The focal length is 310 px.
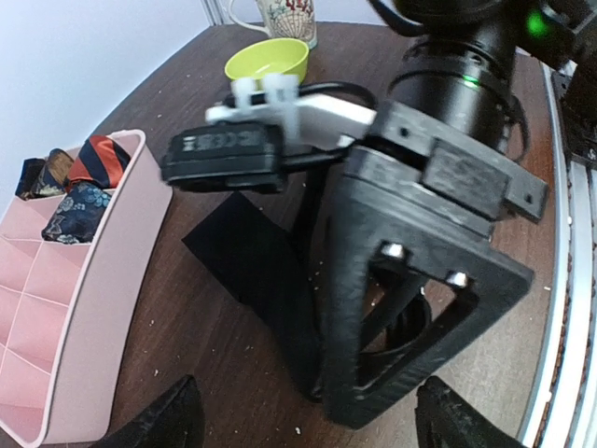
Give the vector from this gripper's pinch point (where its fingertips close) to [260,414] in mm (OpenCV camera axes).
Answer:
(-35, 82, 113)

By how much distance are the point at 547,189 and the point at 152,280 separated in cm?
31.2

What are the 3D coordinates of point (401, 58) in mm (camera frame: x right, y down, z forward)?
(140, -258, 401)

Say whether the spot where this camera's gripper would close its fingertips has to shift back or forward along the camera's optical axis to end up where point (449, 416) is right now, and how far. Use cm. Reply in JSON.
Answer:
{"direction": "back", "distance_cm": 2.4}

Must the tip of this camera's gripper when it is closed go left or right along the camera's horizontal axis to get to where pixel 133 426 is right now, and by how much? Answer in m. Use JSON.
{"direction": "left", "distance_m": 0.044}

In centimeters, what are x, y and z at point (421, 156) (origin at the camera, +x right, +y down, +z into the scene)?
(3.2, -2.1, 8.2)

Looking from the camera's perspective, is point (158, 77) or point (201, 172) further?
point (158, 77)

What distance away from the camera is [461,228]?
0.08 metres

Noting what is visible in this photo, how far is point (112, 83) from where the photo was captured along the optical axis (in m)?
0.50

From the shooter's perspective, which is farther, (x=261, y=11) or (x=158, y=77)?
(x=158, y=77)

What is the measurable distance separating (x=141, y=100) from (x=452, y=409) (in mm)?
612

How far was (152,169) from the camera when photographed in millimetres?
285

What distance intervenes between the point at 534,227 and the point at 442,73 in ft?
0.69

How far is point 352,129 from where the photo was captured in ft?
0.36

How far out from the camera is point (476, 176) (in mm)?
79

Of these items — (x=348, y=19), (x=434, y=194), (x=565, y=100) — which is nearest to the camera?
(x=434, y=194)

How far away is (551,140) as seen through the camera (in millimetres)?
281

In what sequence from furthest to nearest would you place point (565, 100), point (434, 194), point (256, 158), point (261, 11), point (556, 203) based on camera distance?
point (261, 11)
point (565, 100)
point (556, 203)
point (256, 158)
point (434, 194)

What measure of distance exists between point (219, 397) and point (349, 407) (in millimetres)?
164

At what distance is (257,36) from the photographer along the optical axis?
1.723 feet

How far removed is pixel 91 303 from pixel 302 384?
0.17 metres

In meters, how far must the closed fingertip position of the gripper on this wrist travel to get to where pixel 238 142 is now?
0.09

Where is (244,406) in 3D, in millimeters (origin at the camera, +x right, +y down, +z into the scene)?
(-47, 131, 211)

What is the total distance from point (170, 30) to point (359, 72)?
0.48 m

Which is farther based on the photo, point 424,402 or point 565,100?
point 565,100

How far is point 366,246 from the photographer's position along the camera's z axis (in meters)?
0.08

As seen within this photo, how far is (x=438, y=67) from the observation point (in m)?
0.11
